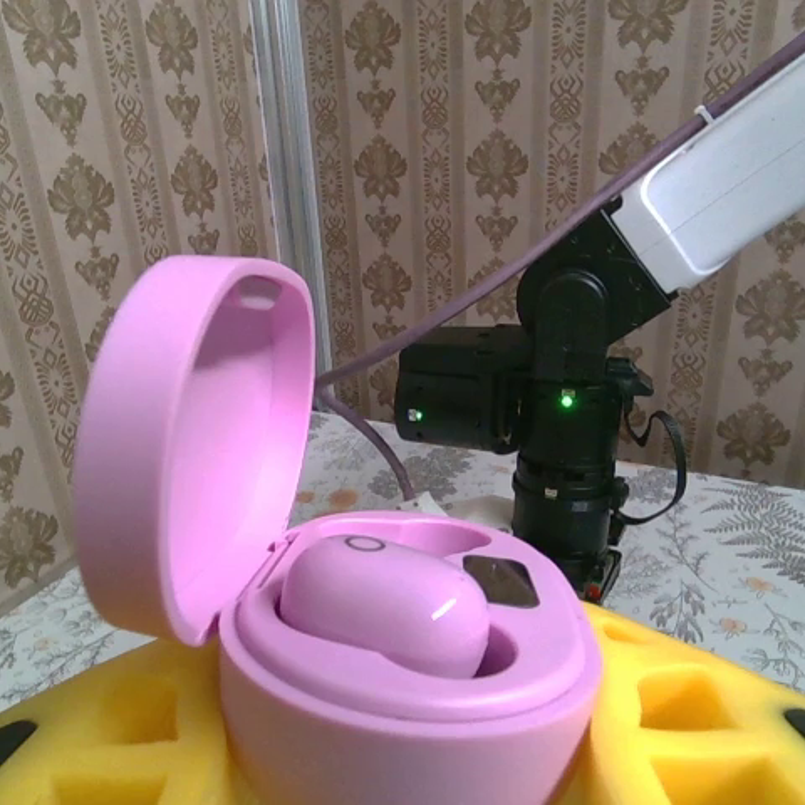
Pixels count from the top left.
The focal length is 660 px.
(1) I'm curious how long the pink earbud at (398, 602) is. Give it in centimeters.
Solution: Approximately 2.3 cm.
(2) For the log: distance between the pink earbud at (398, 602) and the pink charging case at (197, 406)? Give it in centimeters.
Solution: ~3.6 cm
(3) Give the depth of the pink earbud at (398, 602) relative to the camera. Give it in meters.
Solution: 0.068 m from the camera.
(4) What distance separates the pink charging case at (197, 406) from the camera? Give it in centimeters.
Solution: Around 8.4 cm.
